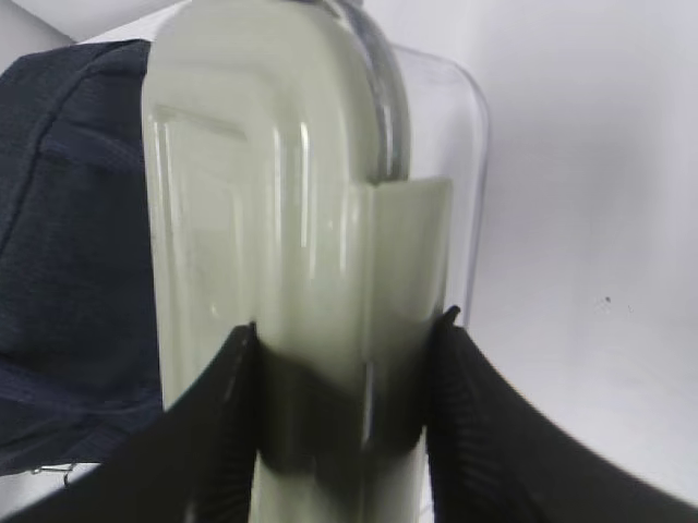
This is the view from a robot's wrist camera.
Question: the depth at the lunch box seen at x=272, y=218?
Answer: Roughly 97 millimeters

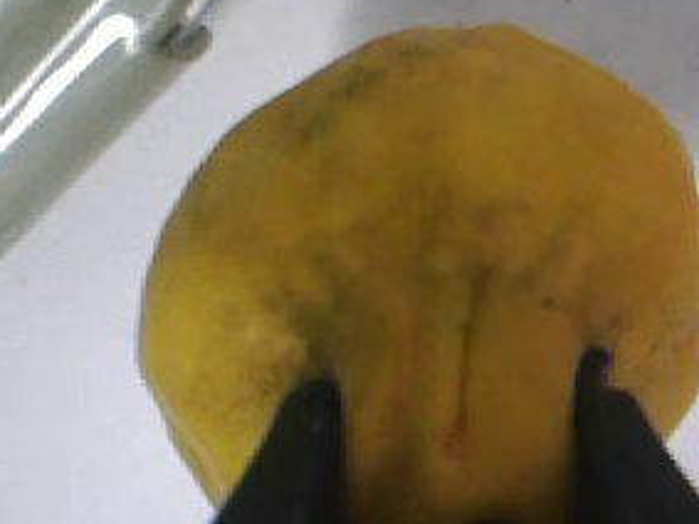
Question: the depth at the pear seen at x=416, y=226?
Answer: Roughly 120 millimeters

